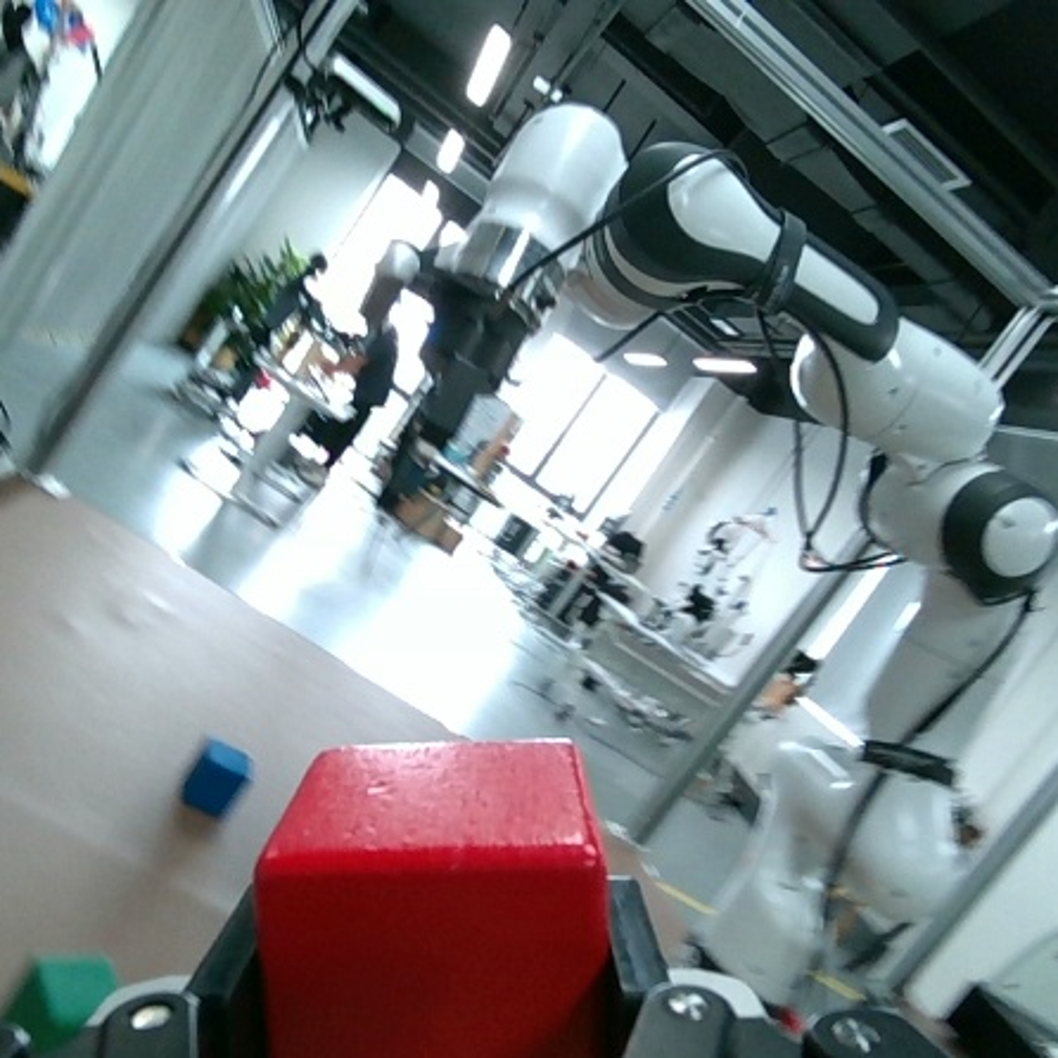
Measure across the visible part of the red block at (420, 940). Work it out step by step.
Real span: about 4.9 cm
Edges: (259, 940), (608, 940)
Apparent span = 608 - 259 = 349 px
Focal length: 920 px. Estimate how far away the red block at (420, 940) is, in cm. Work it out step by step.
Distance from the camera = focal length * real span / apparent span = 920 * 4.9 / 349 = 12.9 cm
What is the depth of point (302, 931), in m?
0.127
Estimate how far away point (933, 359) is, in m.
0.791
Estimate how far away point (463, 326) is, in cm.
68.2
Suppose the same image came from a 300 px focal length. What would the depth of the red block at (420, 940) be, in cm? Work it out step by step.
Distance from the camera = focal length * real span / apparent span = 300 * 4.9 / 349 = 4.2 cm
